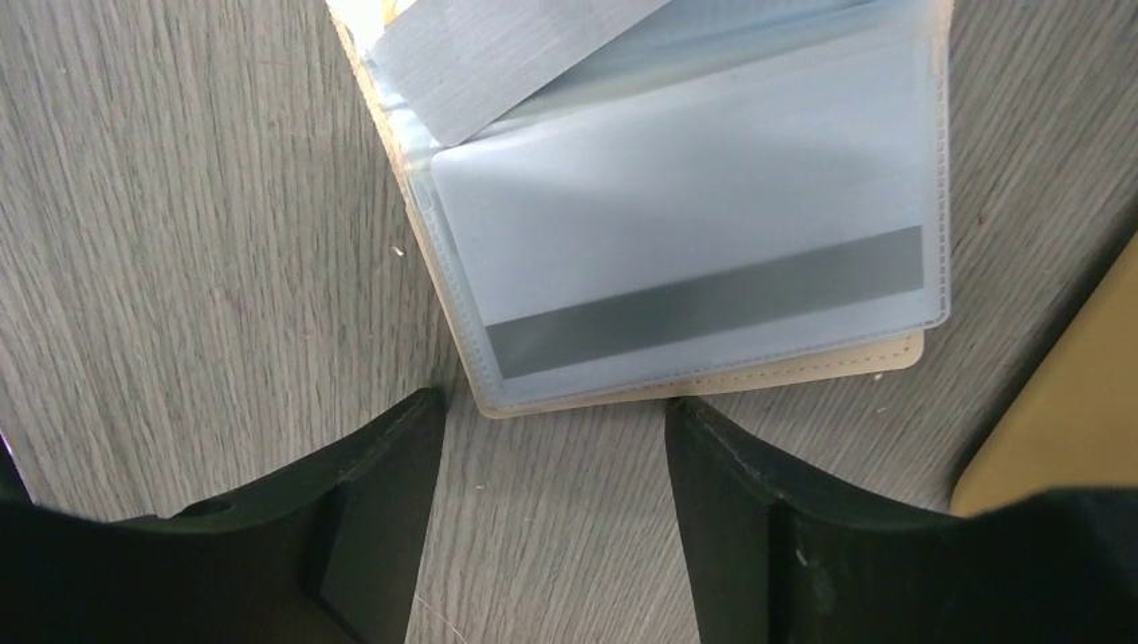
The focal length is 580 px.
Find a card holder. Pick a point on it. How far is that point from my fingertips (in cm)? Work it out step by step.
Where the fingertips would meet: pixel (550, 399), depth ≈ 14.9 cm
Card holder: pixel (685, 222), depth ≈ 10.9 cm
Ahead = object depth - fingertip depth = 10.9 - 14.9 = -4.0 cm
Right of the fingertips ≈ 2.6 cm
Down from the fingertips ≈ -3.8 cm
Straight-line distance = sqrt(ahead^2 + right^2 + down^2) = sqrt((-4.0)^2 + 2.6^2 + (-3.8)^2) = 6.1 cm
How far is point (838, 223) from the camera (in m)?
0.107
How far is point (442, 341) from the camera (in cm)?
14.0
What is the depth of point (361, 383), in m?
0.147
